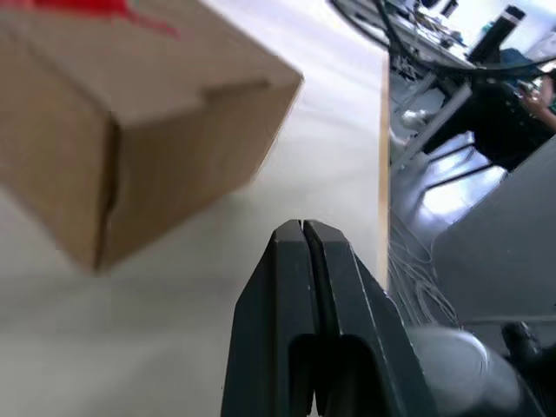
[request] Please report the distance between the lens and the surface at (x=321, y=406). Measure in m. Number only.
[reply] 0.065
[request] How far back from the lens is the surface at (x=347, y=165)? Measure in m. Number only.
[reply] 0.217
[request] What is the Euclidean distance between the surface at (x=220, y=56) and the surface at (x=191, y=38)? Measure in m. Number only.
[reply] 0.012
